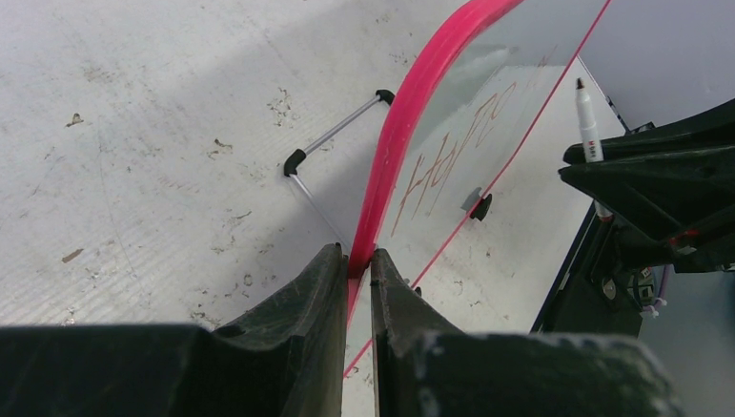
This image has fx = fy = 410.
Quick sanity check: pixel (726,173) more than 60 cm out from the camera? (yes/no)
no
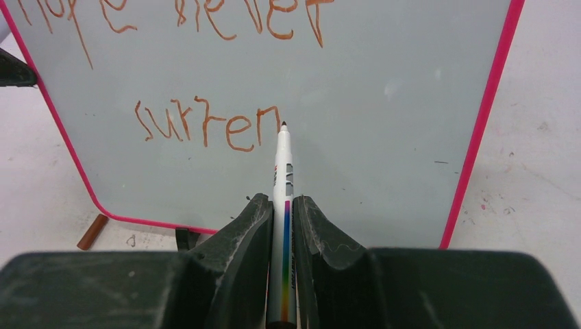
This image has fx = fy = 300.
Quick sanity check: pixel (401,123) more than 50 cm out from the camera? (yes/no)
no
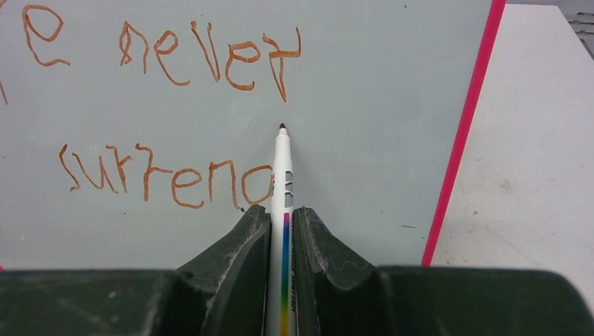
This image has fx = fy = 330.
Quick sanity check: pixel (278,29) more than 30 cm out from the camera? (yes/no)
no
